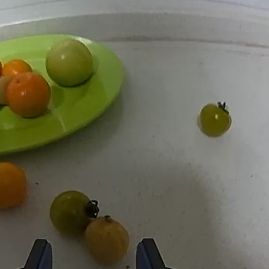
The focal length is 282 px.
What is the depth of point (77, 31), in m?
0.35
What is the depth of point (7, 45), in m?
0.34
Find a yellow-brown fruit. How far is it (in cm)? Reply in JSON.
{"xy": [106, 239], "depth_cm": 15.5}
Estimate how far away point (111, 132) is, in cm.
24.2
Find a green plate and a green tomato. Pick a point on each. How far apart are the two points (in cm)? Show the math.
Green plate: pixel (89, 112), depth ~ 23.3 cm
Green tomato: pixel (69, 212), depth ~ 16.8 cm
Difference in the image plane ~ 7.5 cm
Depth difference = 23.3 - 16.8 = 6.5 cm
Total distance = sqrt(difference in the image plane**2 + depth difference**2) = sqrt(7.5**2 + 6.5**2) = 9.9 cm
